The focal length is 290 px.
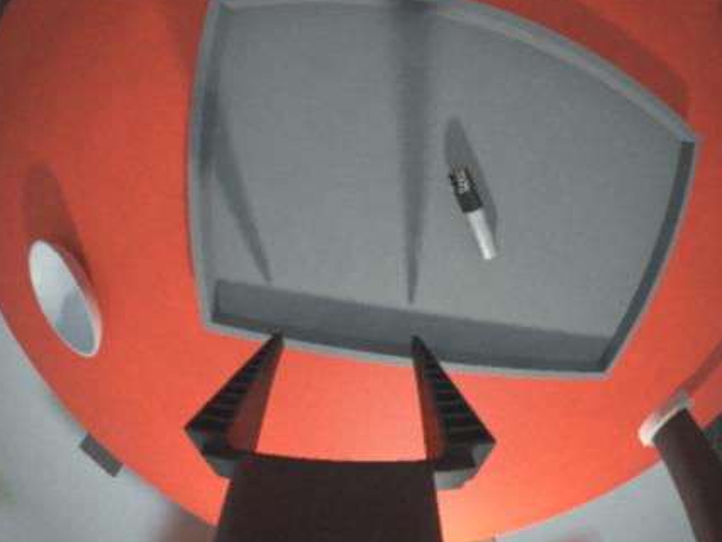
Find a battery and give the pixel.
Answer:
[473,212]

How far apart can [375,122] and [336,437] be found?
0.756 feet

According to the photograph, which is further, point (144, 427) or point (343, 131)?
point (144, 427)

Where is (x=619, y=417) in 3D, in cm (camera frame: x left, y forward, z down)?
(-27.8, 19.8, 15.4)

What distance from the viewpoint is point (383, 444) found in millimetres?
218

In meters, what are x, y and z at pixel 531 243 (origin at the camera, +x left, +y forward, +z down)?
(-0.089, 0.135, -0.016)

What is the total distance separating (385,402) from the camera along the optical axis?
194 millimetres

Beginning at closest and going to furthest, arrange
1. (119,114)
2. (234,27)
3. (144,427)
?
(234,27) < (119,114) < (144,427)

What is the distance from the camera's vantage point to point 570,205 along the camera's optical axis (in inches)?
4.89

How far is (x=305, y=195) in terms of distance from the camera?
0.136 meters

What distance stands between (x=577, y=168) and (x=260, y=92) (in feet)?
0.528

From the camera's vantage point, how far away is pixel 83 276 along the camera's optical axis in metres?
0.156

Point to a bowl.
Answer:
(65, 297)

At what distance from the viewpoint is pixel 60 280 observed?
6.92 inches

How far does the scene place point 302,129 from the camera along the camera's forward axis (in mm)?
123

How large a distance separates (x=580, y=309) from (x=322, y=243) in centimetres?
16.2

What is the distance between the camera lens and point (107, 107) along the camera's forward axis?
11.9 cm

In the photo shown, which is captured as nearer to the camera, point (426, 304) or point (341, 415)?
point (426, 304)

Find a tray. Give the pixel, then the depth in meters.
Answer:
(373,204), 0.135 meters

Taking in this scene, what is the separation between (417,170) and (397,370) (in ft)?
0.401
